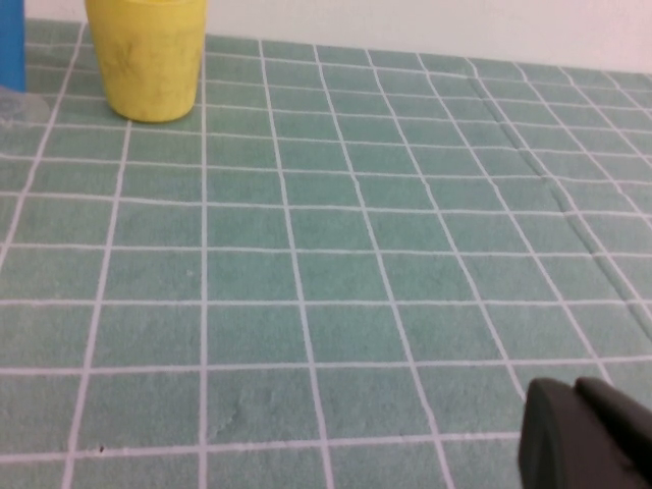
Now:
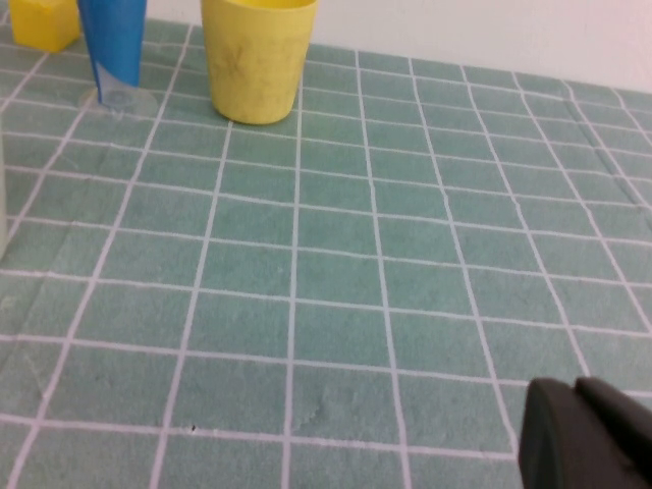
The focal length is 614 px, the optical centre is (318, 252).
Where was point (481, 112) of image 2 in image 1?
[388, 95]
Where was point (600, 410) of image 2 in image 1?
on the gripper
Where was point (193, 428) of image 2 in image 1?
[101, 449]
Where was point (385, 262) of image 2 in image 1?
[298, 255]
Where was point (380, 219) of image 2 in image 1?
[292, 211]
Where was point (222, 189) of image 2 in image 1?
[123, 194]
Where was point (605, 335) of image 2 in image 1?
[516, 307]
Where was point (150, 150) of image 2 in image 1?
[42, 158]
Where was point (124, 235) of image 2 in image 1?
[17, 251]
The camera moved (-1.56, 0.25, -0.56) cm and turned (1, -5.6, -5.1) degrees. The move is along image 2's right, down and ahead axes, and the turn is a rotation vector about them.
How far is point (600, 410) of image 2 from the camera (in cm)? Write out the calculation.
In image 1: it moves with the camera, so can't triangulate
Estimated depth ~ 9.8 cm
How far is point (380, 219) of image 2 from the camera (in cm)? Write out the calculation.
In image 1: (292, 211)
Lens distortion: small
With the camera's turn undone = (292, 211) rotated by (-1, 5.6, 5.1) degrees = (355, 222)
Parallax in x = 355 - 380 = -25 px
Pixels from centre = 355 - 318 = 37 px
Depth = (focal length * move right - pixels from centre * move ahead) / parallax = (614 * (-1.56) - 37 * (-0.56)) / (-25) = (-957.84 - (-20.72)) / (-25) = -937.12 / (-25) = 37.5 cm
